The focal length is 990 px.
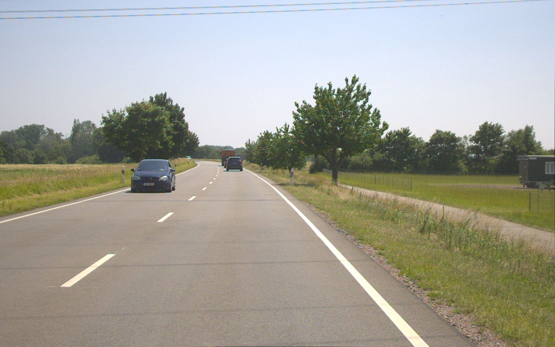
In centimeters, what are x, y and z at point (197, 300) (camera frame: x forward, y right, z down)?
(1055, -83, 138)

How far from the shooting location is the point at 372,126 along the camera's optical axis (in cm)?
5920

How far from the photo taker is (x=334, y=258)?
1494 cm

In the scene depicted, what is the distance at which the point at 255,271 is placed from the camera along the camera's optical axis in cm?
1328

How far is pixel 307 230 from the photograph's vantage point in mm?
20873

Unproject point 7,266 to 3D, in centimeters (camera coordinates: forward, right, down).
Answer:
(1381, -374, 133)

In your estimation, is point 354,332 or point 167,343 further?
point 354,332

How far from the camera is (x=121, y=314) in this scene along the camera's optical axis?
959cm

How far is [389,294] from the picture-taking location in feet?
36.7

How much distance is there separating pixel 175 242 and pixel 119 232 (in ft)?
8.18

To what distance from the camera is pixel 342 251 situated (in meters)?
16.1

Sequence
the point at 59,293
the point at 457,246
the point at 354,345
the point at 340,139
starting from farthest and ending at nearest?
the point at 340,139, the point at 457,246, the point at 59,293, the point at 354,345

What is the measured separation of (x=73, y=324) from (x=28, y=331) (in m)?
0.46

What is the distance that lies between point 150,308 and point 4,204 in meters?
18.5

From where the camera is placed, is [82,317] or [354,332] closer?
[354,332]

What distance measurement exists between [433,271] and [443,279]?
895 mm

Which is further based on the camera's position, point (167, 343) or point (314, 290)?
point (314, 290)

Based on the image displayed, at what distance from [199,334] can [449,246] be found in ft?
36.5

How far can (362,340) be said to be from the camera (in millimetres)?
8258

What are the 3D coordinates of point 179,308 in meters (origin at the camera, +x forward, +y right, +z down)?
(9.94, -0.96, 1.39)

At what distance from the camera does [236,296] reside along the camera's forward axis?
1094cm

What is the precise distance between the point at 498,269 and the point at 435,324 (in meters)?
5.65

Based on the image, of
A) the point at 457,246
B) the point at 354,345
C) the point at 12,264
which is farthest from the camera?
the point at 457,246
